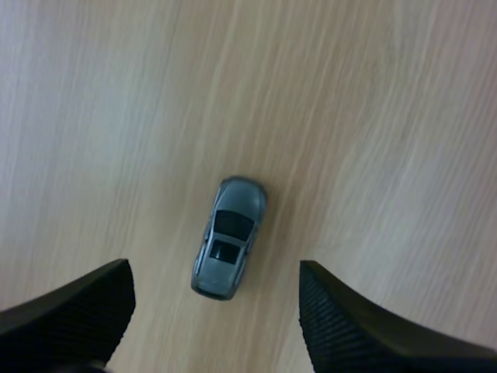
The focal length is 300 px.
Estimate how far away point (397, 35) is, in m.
0.15
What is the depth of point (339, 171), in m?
0.17
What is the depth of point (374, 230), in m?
0.17
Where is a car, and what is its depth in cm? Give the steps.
Pixel: (230, 237)
Edge pixels: (209, 297), (248, 179)
Span in pixels = sqrt((248 - 209)^2 + (297 - 179)^2) = 124 px
Real span: about 6.7 cm
Distance from the camera = focal length * real span / span in pixels = 300 * 6.7 / 124 = 16.2 cm
